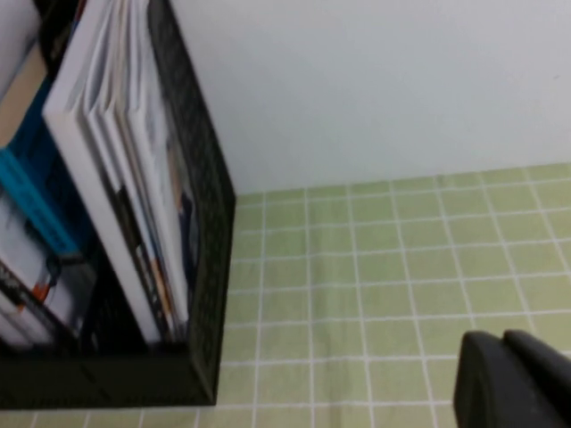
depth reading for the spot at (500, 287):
51.3 cm
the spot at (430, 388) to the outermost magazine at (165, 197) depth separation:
9.2 cm
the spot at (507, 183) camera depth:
60.3 cm
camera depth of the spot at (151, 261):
36.0 cm
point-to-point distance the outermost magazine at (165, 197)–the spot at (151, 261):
4.4 cm
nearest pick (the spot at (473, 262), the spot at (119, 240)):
the spot at (119, 240)
